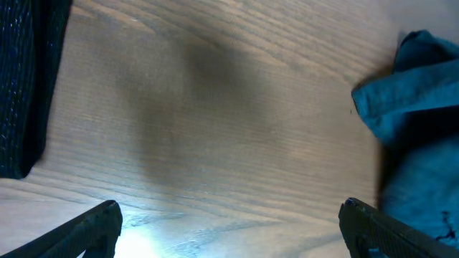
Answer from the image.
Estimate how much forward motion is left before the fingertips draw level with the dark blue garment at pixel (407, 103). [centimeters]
19.9 centimeters
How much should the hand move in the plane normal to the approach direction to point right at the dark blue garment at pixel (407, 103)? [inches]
Right 8.5 inches, then down 0.9 inches
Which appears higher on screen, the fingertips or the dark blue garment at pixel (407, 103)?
The dark blue garment at pixel (407, 103)
